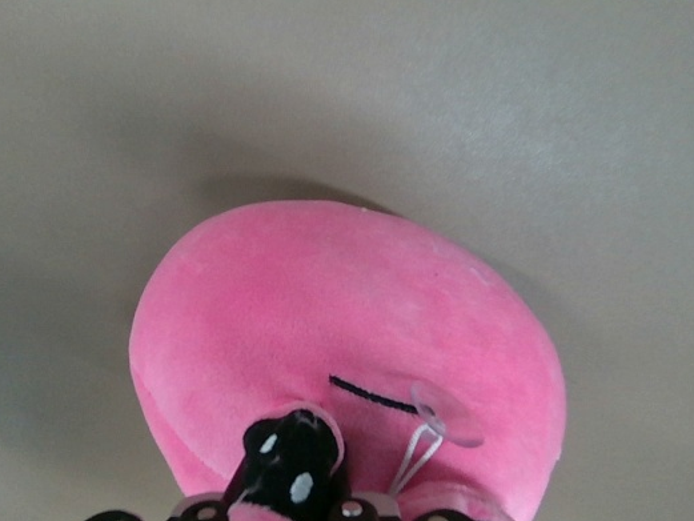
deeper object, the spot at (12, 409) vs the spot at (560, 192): the spot at (12, 409)
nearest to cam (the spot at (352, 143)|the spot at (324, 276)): the spot at (324, 276)
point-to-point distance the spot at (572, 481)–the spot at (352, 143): 23.3 centimeters
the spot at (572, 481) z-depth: 30.2 centimeters
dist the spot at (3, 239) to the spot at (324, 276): 21.9 centimeters
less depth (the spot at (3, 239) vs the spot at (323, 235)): the spot at (323, 235)
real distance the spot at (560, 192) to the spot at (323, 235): 14.3 centimeters
